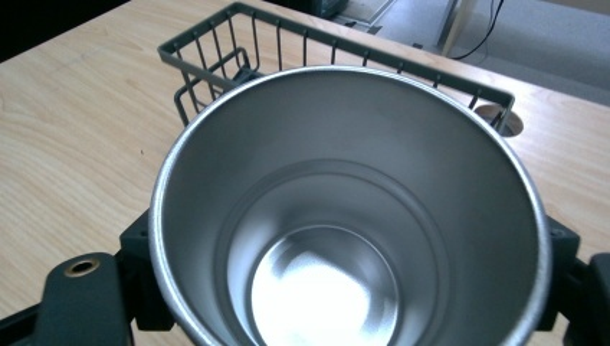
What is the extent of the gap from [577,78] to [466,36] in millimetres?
540

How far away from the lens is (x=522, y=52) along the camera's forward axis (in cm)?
157.7

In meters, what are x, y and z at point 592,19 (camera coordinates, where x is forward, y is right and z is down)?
(1.766, 1.627, -0.866)

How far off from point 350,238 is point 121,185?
24.9 cm

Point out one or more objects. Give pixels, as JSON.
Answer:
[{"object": "steel cup", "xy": [346, 209]}]

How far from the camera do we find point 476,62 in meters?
1.52

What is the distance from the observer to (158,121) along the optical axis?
32.7 cm

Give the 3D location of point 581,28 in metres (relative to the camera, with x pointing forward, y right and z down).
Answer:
(1.709, 1.523, -0.792)

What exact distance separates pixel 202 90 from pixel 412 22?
5.700 ft

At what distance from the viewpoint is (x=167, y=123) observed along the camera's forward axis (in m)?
0.33

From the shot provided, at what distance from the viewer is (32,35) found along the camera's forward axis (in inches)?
31.97

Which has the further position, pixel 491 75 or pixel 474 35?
pixel 474 35

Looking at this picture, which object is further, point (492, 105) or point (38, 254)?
point (492, 105)

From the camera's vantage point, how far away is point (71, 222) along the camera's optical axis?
0.26 m

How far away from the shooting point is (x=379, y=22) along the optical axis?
68.88 inches

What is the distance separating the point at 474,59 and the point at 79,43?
1652 millimetres

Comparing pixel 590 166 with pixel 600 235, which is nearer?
pixel 600 235

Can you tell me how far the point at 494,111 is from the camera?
34.3 centimetres
